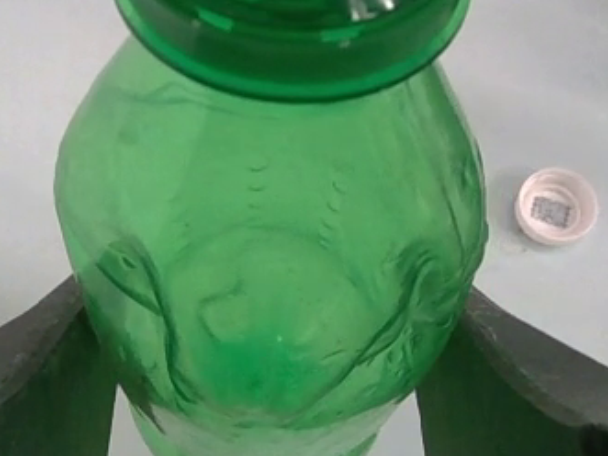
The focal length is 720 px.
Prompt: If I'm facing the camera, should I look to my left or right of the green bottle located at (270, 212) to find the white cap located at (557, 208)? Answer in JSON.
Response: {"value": "left"}

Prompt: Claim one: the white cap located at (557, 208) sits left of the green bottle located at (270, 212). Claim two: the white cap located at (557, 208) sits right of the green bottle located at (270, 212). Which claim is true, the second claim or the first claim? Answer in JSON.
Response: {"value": "the second claim"}

